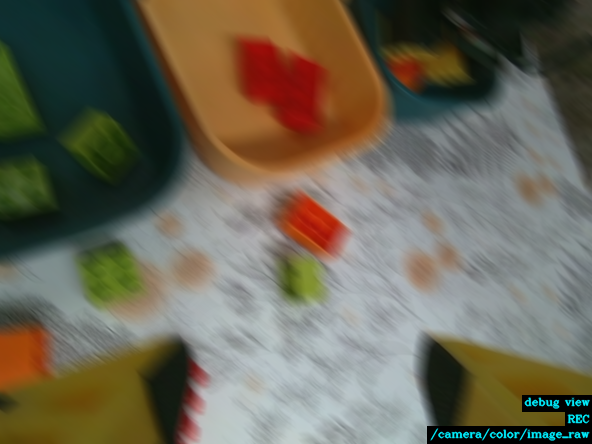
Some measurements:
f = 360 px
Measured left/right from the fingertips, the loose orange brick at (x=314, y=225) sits 1.0 centimetres to the right.
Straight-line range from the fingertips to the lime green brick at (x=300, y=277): 17.7 centimetres.
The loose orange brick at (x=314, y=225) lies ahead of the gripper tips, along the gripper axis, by 20.0 centimetres.
